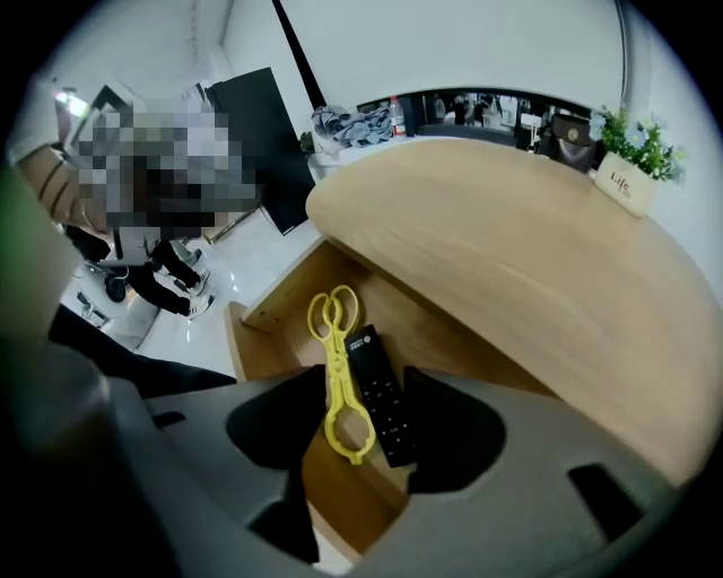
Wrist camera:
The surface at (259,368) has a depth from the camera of 18.4 centimetres.
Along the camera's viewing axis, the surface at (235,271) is 110.6 centimetres out.
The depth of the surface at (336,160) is 99.1 centimetres.
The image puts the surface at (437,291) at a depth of 9.9 centimetres.
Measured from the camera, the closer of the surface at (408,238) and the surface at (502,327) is the surface at (502,327).
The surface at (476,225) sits 12.6 centimetres from the camera.
